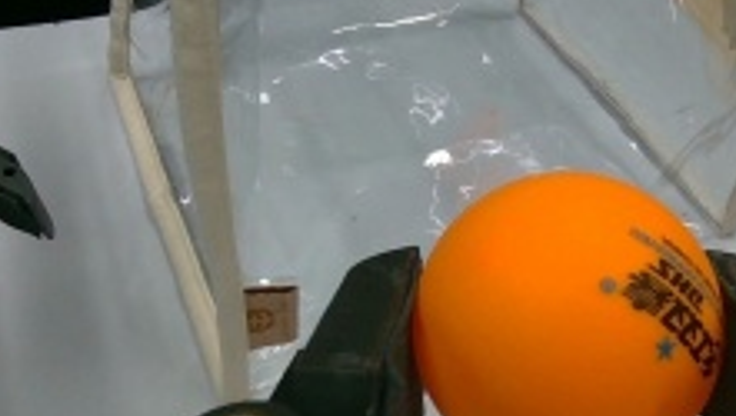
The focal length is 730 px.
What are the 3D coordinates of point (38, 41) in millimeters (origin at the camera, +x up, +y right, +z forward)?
(86, -170, 426)

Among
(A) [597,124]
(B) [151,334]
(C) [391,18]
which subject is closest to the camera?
(B) [151,334]

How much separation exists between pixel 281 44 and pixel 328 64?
0.031 meters

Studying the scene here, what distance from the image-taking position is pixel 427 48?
17.06 inches

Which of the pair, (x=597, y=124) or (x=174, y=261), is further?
(x=597, y=124)

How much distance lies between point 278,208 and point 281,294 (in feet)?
0.344

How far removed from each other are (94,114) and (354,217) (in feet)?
0.469

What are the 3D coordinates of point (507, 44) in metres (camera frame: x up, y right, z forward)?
(0.098, 0.085, 0.437)

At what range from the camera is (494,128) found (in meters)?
0.386

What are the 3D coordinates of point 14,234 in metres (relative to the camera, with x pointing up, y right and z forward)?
(-0.013, -0.146, 0.338)

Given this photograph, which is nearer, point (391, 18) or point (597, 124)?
point (597, 124)

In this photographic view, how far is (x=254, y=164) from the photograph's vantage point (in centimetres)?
36.3

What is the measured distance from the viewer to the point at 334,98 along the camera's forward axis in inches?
15.79

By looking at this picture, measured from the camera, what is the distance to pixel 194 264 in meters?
0.317

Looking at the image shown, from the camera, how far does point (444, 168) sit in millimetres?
366

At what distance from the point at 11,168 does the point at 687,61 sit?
0.372 metres

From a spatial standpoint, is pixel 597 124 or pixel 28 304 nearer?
pixel 28 304

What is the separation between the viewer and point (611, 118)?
1.290 ft

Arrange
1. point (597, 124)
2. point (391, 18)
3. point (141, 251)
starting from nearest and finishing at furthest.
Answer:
point (141, 251) → point (597, 124) → point (391, 18)

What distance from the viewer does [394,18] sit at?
45.2cm

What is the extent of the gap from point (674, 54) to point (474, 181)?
0.592 ft

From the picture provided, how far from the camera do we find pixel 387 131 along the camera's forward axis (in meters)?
0.384

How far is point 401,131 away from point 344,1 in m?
0.120
